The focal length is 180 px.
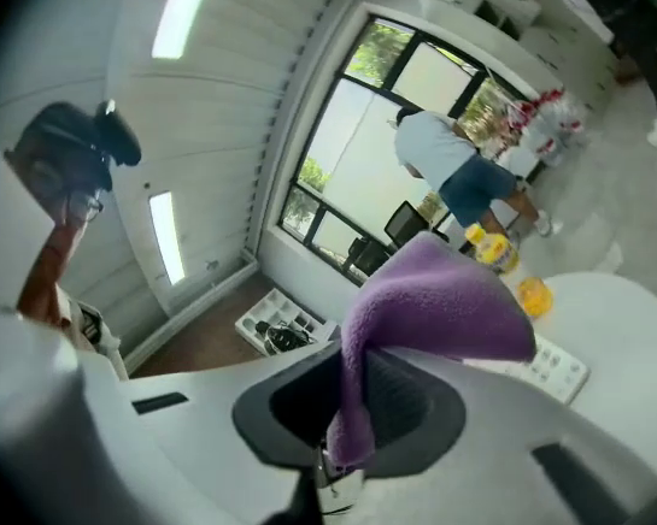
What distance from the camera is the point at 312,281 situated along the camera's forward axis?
3489 millimetres

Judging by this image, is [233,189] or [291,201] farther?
[291,201]

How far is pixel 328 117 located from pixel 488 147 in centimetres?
212.6

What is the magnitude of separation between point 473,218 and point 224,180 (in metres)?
2.77

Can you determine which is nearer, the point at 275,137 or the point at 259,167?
the point at 275,137

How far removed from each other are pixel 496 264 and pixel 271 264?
391.5cm

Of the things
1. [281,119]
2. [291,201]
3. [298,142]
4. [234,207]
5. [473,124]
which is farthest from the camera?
[291,201]

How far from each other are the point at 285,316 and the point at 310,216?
6.305ft

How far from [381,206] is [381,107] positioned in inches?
52.99

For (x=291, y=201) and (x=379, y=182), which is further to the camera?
(x=291, y=201)

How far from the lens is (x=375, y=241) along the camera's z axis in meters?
2.38

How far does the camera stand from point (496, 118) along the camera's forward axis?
3.862ft

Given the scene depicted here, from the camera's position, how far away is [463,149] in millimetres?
795

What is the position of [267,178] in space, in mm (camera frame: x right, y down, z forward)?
(-978, -1285, 2620)

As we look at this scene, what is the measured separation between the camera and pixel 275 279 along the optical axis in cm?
405.0

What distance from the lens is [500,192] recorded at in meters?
0.81

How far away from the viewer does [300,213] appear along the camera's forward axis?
10.603 ft

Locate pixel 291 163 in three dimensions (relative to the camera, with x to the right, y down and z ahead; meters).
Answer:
(-0.603, -1.517, 2.561)

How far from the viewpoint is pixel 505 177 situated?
2.497ft

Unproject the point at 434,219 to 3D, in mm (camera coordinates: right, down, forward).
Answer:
(1429, -577, 2152)

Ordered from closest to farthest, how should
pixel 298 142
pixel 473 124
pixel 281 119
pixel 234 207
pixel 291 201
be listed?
pixel 473 124, pixel 281 119, pixel 298 142, pixel 234 207, pixel 291 201

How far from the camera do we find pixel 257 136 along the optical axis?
205.7 cm

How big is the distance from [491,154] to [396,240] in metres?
1.50
